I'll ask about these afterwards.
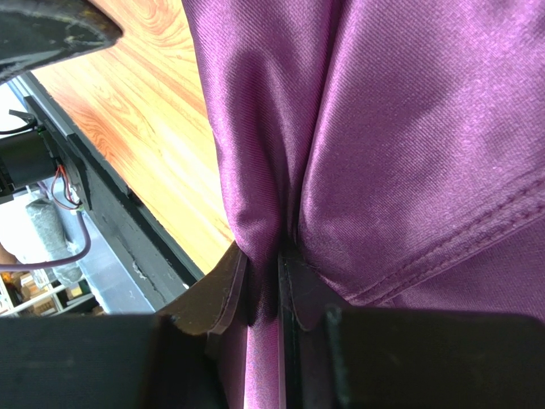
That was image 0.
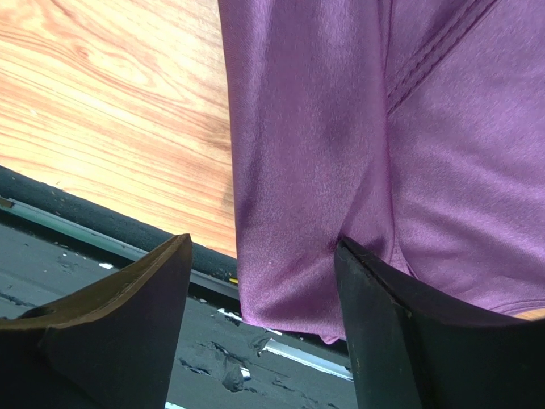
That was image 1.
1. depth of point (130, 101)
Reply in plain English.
The camera is 15.2 cm from point (130, 101).
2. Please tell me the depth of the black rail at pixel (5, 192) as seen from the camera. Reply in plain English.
Maybe 19.8 cm.
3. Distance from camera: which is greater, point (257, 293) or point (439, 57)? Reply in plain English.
Point (257, 293) is farther.
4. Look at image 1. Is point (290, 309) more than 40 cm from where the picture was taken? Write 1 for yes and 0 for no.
0
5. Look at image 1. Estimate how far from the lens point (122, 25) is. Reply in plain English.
Close to 13.5 cm.
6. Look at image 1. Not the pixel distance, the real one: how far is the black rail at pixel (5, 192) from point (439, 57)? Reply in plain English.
They're about 22.2 cm apart.
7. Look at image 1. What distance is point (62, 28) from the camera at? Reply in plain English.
13.9 cm, roughly.
